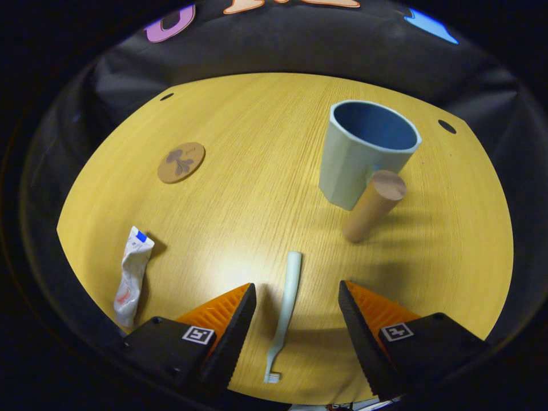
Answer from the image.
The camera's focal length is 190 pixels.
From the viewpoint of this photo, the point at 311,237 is 0.17 metres away.
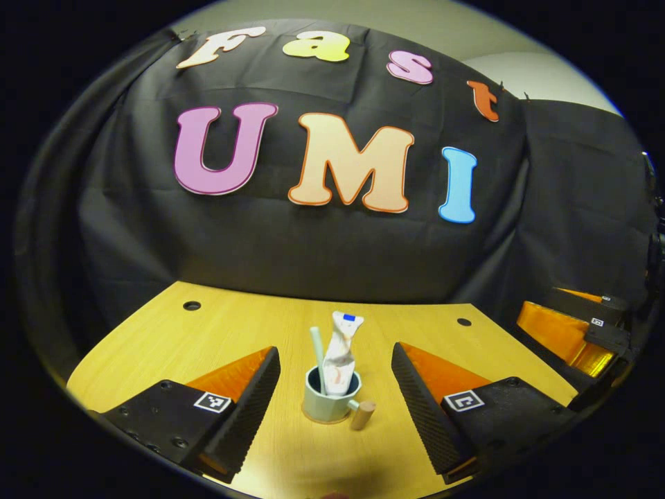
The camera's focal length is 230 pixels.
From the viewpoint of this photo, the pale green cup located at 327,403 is 0.23 metres away.
